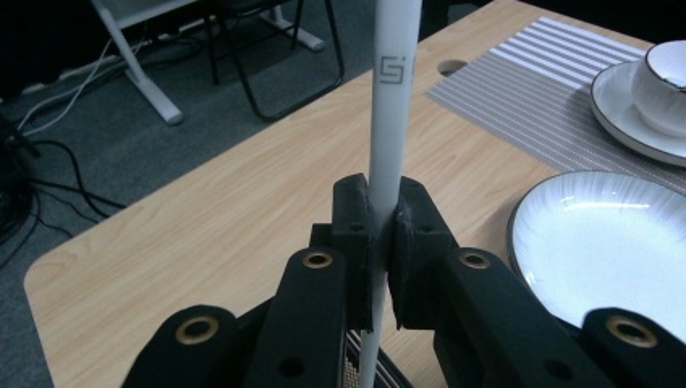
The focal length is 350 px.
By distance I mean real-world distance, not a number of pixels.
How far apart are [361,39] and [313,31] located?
10.79 inches

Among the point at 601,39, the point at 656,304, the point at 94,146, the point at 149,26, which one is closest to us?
the point at 656,304

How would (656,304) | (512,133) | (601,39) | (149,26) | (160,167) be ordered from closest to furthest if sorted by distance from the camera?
(656,304) → (512,133) → (601,39) → (160,167) → (149,26)

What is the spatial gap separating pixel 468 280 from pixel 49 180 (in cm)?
161.5

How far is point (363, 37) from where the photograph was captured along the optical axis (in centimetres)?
173.5

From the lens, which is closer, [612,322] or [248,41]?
[612,322]

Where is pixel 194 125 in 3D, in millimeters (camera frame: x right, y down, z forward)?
(-592, -278, 1402)

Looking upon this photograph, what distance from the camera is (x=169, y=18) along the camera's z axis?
1.792m

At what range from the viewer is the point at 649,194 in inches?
12.13

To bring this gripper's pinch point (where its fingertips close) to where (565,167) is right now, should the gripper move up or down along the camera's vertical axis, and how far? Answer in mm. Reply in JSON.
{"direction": "up", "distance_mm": 37}

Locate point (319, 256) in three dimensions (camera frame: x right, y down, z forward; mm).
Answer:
(-5, 13, 75)

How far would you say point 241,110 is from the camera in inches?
56.79

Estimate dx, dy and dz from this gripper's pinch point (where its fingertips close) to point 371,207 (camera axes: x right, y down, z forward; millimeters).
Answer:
(-2, -4, -22)

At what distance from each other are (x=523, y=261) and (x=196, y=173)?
0.342 metres

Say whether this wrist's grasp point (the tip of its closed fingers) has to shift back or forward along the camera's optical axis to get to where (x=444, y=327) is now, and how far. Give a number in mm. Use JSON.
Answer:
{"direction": "back", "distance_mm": 38}

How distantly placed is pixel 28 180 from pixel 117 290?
4.186ft

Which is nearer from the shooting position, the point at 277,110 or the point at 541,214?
the point at 541,214

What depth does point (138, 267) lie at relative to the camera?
0.328 meters

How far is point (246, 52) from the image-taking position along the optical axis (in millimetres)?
1718

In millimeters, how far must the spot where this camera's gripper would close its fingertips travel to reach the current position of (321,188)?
265

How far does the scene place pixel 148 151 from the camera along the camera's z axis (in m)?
1.326

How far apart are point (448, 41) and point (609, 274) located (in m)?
0.405

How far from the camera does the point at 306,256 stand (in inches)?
2.94

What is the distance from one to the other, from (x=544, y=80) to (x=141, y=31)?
1.920m

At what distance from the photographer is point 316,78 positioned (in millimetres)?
1543

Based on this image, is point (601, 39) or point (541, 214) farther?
point (601, 39)

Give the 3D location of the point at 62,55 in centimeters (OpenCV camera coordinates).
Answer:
(-127.5, -63.2, 158.4)
